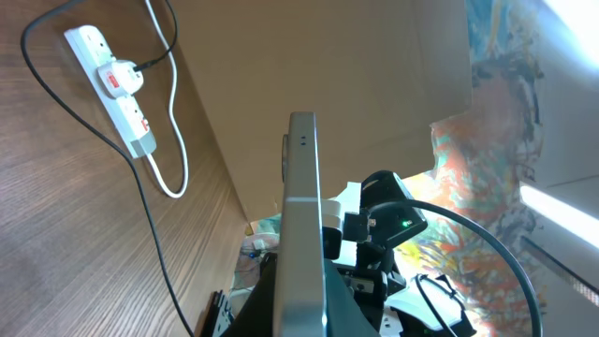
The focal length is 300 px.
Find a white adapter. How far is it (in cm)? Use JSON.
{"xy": [86, 38], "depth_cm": 42.6}
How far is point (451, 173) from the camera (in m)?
2.577
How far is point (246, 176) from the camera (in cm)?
98.7
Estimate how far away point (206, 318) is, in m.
0.596
